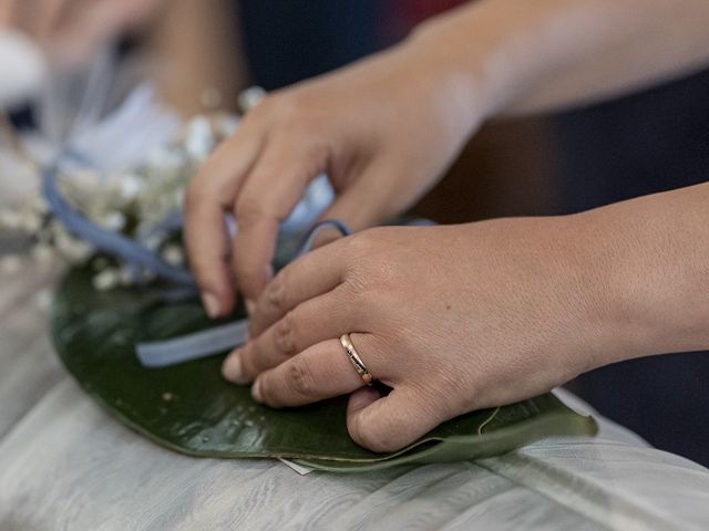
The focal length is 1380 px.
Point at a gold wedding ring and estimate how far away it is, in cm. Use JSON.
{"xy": [356, 358], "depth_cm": 47.9}
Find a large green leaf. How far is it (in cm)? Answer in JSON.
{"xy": [233, 410], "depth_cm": 52.0}
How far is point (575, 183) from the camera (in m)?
0.722
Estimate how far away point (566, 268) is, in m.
0.459
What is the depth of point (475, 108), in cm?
61.6
